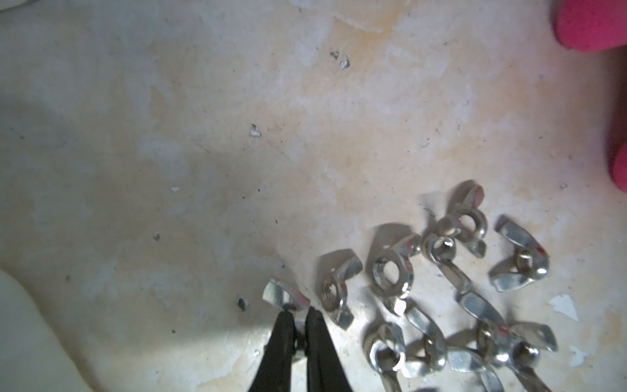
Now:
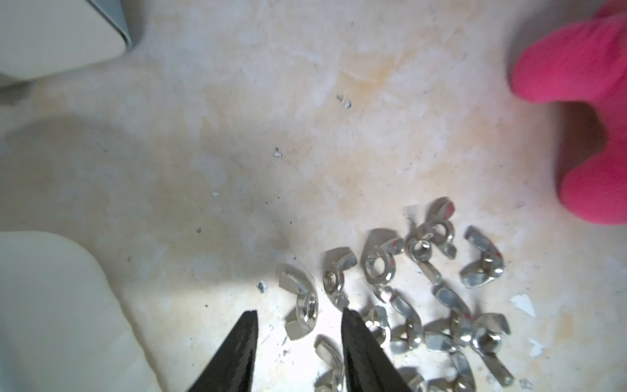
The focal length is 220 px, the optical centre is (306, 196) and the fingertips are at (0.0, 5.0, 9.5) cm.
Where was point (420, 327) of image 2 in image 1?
[442, 344]
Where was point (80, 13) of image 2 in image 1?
out of view
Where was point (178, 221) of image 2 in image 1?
[128, 227]
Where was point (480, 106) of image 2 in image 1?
[516, 59]
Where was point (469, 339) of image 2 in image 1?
[506, 358]
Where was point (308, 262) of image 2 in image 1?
[300, 270]
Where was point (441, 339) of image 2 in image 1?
[468, 357]
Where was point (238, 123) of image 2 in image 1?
[201, 93]
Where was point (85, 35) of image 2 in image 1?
out of view
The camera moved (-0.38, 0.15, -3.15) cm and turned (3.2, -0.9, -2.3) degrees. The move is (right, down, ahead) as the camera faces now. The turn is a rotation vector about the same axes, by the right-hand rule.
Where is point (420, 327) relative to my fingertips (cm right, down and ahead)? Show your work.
In image 1: (442, 344)
Lens distortion: small
With the camera's turn undone = (442, 344) rotated by (-3.2, 0.9, 2.3) degrees = (446, 370)
Disparity in y = 370 − 327 = 43 px
Pixels from centre = 370 − 196 = 174 px
Depth = (focal length × move down − pixels from centre × move ahead) ÷ disparity = (220 × 0.15 − 174 × (-3.15)) ÷ 43 = (33 − (-548.1)) ÷ 43 = 581.1 ÷ 43 = 13.5 cm
Right of the camera ≈ 7.1 cm
Down from the camera ≈ 7.6 cm
From the fingertips = (right, down, depth) − fingertips = (7.1, 7.6, 13.5) − (0.0, 5.0, 9.5) = (7.1, 2.6, 4.0) cm
Between the fingers? no
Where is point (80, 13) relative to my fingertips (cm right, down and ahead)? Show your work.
In image 1: out of view, so can't triangulate
Depth by eye ≈ 10.4 cm
Right of the camera ≈ -10.7 cm
Down from the camera ≈ -8.1 cm
From the fingertips = (right, down, depth) − fingertips = (-10.7, -8.1, 10.4) − (0.0, 5.0, 9.5) = (-10.7, -13.1, 0.9) cm
Between the fingers? no
